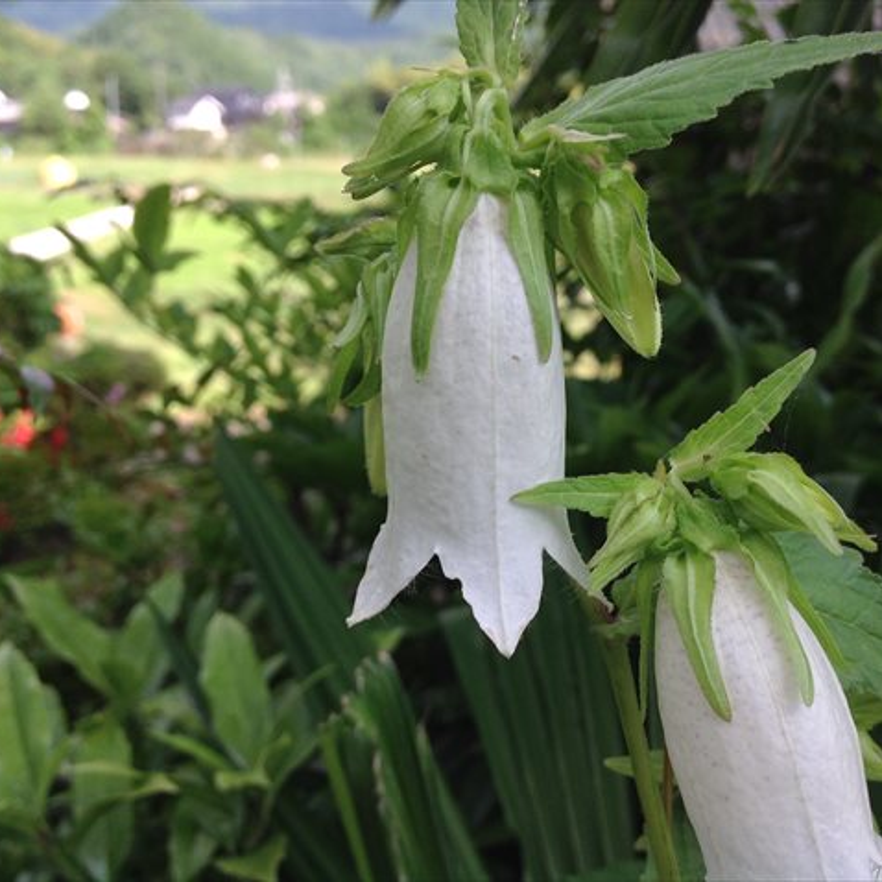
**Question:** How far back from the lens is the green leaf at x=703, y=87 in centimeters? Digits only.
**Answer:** 20.2

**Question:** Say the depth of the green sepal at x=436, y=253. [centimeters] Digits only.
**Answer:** 20.3

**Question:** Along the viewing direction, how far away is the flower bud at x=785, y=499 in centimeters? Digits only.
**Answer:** 19.4

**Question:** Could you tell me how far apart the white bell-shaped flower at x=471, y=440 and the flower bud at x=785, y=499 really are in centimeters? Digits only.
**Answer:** 4.0

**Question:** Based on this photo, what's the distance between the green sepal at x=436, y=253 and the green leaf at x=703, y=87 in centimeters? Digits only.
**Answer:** 3.5

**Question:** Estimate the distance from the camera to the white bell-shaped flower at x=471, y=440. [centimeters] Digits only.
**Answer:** 21.5

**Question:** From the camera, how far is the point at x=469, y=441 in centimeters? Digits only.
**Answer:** 21.5

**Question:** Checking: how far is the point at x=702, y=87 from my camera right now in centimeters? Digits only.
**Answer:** 20.2

